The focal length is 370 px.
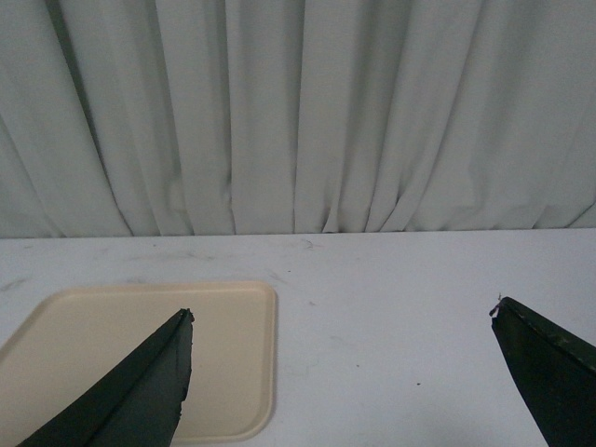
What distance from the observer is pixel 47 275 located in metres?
0.550

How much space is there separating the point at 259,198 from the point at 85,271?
0.938 feet

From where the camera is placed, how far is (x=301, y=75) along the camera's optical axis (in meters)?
0.471

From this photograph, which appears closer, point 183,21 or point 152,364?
point 152,364

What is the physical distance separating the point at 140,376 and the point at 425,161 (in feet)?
1.740

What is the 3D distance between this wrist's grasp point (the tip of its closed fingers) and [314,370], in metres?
0.328

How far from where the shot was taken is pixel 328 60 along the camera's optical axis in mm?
456

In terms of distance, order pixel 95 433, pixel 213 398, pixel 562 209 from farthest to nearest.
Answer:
pixel 562 209, pixel 213 398, pixel 95 433

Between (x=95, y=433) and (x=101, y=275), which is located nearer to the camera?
(x=95, y=433)

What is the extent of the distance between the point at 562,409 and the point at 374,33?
486 millimetres

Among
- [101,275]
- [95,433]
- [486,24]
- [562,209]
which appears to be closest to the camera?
[95,433]

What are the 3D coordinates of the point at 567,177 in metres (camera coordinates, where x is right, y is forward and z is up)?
(0.422, 0.576, 0.079)

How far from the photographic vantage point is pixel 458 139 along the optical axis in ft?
1.754

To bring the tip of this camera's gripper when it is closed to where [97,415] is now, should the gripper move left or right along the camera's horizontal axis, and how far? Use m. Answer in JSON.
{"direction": "left", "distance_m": 0.045}

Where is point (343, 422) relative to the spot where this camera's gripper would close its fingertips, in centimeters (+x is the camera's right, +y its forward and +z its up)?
(3.4, 24.8, -16.2)

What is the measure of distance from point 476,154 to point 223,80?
38.1 cm

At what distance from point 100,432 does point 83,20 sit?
0.523 meters

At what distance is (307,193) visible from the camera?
581 mm

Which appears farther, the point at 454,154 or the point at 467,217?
the point at 467,217

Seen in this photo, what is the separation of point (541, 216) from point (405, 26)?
1.330 ft

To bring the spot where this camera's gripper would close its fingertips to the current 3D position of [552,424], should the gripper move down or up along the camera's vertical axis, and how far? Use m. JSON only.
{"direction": "down", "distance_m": 0.020}

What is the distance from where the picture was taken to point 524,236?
0.636 m

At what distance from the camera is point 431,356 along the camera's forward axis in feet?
1.364

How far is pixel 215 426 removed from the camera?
0.344m

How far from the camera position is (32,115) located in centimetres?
49.2

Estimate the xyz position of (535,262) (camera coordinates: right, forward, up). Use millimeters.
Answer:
(368, 569, -53)

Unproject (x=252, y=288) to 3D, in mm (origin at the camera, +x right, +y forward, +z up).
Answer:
(-63, 514, -83)
